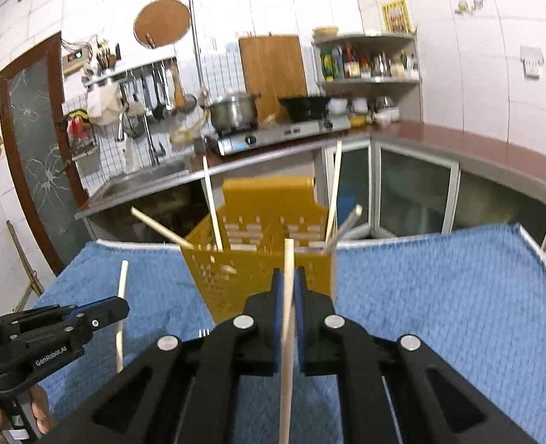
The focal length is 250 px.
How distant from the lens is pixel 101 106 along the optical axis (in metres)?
1.01

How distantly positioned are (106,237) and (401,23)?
2246mm

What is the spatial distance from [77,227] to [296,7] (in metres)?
2.18

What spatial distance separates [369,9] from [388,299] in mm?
2133

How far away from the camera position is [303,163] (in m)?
1.21

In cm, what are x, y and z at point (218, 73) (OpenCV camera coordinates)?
(-35.5, -92.3, 131.8)

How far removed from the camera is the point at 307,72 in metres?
1.51

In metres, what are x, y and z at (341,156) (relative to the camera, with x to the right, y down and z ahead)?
(0.354, -0.336, 1.209)

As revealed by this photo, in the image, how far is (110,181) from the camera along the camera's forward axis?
1.22 meters

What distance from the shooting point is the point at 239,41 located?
1266 millimetres

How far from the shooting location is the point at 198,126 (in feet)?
4.59

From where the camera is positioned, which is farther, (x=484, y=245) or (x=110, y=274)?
(x=110, y=274)

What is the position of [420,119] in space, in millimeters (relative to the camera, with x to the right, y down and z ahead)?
(1028, -714, 1394)

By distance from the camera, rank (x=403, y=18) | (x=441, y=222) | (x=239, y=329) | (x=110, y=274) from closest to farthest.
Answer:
(x=239, y=329), (x=110, y=274), (x=441, y=222), (x=403, y=18)

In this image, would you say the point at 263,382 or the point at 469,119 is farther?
the point at 469,119

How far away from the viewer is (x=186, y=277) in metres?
0.40

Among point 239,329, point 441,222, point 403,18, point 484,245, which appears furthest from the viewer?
point 403,18

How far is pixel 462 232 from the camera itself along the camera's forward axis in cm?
35.9

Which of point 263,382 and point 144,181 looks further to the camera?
point 144,181

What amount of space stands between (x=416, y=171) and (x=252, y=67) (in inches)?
46.00

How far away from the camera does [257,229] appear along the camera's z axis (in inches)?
11.79

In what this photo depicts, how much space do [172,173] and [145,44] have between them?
0.90m

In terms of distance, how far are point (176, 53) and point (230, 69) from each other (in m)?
0.37
